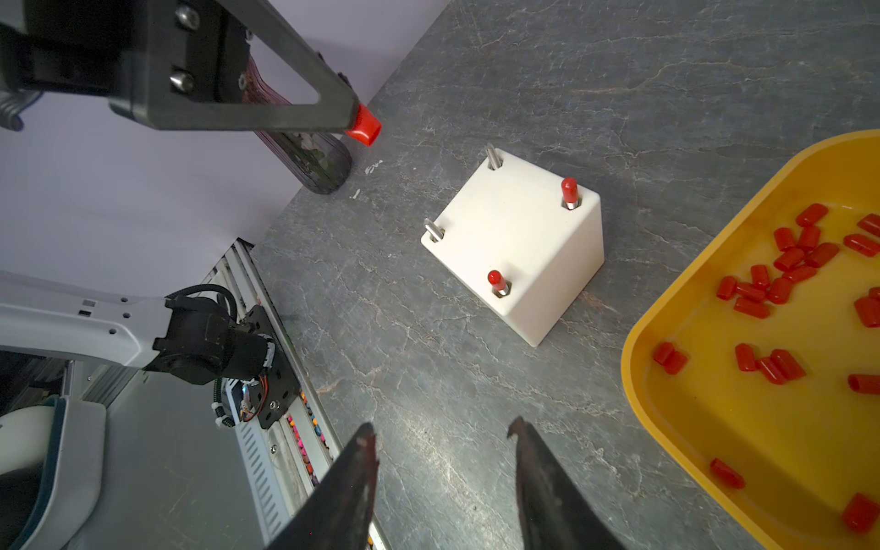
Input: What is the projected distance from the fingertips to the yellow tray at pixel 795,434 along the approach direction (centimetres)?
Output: Approximately 7.8 centimeters.
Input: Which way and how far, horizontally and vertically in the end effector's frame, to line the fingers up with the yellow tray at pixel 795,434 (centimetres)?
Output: The gripper should go 23.7 centimeters to the right and 9.9 centimeters down.
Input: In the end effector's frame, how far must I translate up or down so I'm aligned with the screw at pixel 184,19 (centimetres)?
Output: The gripper's vertical error to the screw at pixel 184,19, expressed in its own frame, is 11.0 centimeters up.
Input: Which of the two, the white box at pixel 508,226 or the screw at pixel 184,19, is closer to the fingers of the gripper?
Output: My pick is the screw.
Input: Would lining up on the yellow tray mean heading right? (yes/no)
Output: Yes
